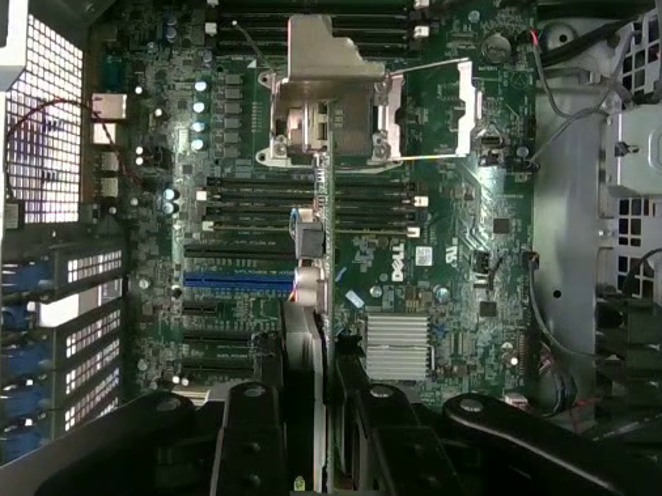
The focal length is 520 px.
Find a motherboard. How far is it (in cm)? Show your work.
Position in the image: (259, 155)
Endpoints: (101, 199), (531, 199)
Size in the image = 531 - 101 = 430 px
Actual size ~ 30.1 cm
Distance = focal length * actual size / size in the image = 520 * 30.1 / 430 = 36.4 cm
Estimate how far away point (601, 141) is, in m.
0.369
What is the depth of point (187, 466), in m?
0.096
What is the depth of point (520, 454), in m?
0.089
